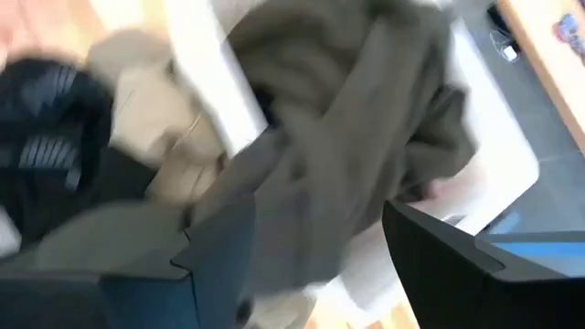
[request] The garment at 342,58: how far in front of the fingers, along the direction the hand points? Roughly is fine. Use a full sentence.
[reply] Ignoring sideways offset, the garment at 342,58 is ahead of the fingertips along the gripper's axis by 24 cm.
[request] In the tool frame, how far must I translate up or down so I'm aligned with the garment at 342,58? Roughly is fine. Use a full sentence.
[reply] In the gripper's own frame, the vertical correction needed to align with the garment at 342,58 is 5 cm up.
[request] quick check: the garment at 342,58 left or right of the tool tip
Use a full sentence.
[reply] The garment at 342,58 is positioned to the gripper's right.
